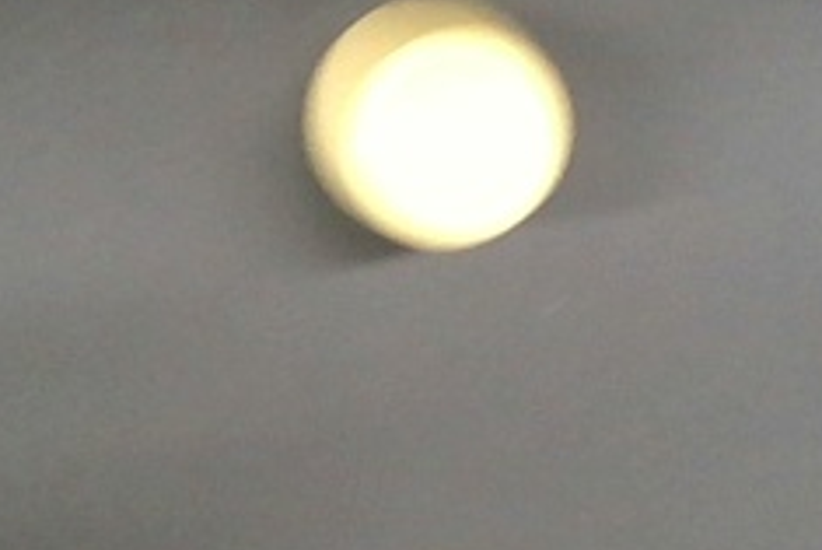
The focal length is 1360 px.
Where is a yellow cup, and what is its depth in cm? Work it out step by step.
Location: (438, 124)
Endpoints: (348, 214), (526, 36)
Size in pixels = √((526 − 348)² + (214 − 36)²) = 252 px
Real size ≈ 7.0 cm
Distance from the camera = focal length × real size ÷ size in pixels = 1360 × 7.0 ÷ 252 = 37.8 cm
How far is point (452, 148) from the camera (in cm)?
35.8
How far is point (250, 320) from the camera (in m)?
0.449
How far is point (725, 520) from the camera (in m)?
0.471
